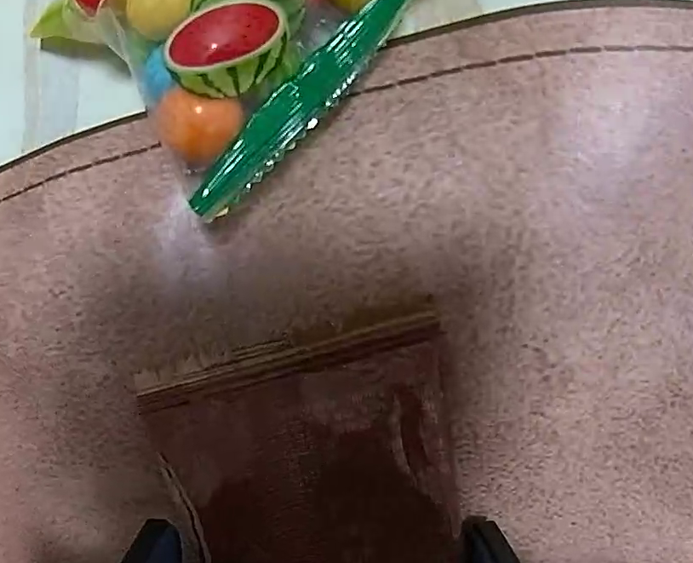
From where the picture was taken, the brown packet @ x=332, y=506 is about 104 mm away.
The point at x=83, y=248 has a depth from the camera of 112 mm.
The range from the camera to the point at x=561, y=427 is 103 mm.
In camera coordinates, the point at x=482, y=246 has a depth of 105 mm.
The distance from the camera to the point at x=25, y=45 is 111 mm.
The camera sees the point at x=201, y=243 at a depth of 109 mm.
